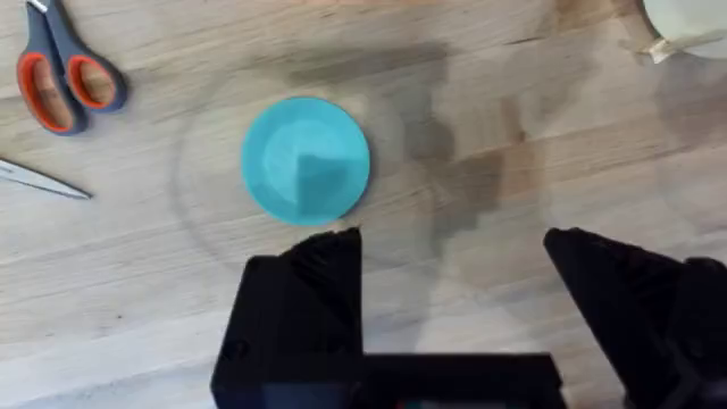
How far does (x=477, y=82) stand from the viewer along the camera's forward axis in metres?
0.376

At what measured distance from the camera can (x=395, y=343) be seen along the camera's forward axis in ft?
1.392

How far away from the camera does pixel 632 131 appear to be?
0.396 metres

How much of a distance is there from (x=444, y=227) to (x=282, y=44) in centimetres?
22.3

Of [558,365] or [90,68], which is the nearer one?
[90,68]

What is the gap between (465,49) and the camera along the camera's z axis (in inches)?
14.53

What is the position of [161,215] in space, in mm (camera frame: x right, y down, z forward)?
(-182, 6, 379)

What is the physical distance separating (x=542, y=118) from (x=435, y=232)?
145 millimetres

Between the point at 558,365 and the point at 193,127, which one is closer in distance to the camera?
the point at 193,127

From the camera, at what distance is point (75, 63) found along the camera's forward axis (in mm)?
339

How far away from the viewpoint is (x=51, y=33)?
33.6 centimetres

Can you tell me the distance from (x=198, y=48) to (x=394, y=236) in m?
0.242

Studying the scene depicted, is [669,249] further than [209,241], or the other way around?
[669,249]

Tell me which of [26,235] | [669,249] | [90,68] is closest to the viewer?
[90,68]

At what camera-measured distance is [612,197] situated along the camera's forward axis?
0.409 m

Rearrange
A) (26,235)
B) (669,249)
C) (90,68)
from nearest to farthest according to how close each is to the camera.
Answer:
1. (90,68)
2. (26,235)
3. (669,249)

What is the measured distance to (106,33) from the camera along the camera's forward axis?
0.345 metres

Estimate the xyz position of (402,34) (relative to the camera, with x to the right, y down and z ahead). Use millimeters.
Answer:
(37, -153, 363)

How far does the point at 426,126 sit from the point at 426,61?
0.057m

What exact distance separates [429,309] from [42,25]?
419 mm

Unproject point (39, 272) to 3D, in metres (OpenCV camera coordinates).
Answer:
(-0.296, 0.058, 0.381)

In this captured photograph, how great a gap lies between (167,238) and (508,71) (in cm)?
34.8

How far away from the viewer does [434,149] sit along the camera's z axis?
15.18 inches
